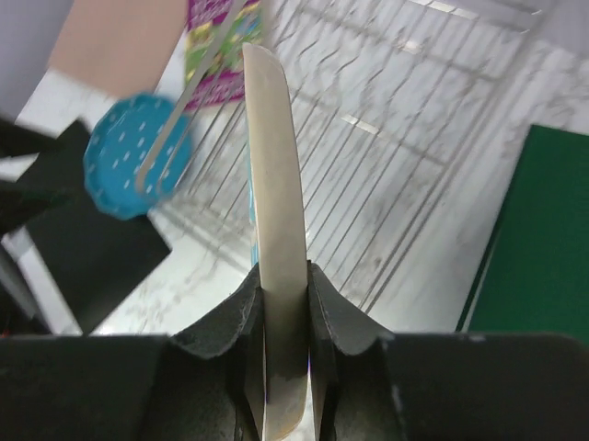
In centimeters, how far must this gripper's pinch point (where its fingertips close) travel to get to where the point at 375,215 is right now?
31.4

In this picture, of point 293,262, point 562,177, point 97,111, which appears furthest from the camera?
point 97,111

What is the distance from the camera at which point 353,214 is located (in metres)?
0.45

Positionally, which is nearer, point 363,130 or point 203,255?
point 363,130

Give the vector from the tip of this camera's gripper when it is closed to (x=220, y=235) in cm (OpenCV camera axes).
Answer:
(-10.0, -0.1, 36.0)

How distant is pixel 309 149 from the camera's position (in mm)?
484

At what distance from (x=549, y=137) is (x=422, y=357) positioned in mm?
460

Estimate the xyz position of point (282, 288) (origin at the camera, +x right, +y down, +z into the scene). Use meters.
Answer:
(-0.003, 0.021, 0.111)

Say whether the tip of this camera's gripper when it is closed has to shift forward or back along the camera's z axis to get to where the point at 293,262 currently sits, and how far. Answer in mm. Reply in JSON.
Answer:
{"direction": "back", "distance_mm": 38}

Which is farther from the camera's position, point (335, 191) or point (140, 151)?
point (140, 151)

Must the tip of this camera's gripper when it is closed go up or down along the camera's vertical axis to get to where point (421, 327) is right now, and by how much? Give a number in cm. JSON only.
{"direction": "down", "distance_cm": 10.1}

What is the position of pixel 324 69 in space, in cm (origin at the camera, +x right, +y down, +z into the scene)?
(4.4, -20.9, 49.3)

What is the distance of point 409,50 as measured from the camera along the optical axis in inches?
18.05

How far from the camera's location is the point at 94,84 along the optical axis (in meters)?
0.62

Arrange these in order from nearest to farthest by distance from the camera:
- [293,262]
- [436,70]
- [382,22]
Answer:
1. [293,262]
2. [436,70]
3. [382,22]

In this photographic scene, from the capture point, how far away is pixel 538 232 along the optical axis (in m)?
0.36

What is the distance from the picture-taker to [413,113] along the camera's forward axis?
446 mm

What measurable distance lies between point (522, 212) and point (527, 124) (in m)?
0.11

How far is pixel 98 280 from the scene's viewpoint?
56.0 centimetres

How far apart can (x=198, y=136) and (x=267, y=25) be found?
190 mm

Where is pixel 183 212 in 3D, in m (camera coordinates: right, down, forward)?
(-0.162, -0.013, 0.535)

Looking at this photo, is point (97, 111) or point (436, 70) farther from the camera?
point (97, 111)

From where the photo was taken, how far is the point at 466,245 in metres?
0.41

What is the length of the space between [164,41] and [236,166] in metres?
0.27

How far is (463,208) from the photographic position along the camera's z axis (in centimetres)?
41.3

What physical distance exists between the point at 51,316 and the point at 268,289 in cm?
60.9

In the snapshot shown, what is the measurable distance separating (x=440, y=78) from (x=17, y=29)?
0.72 m
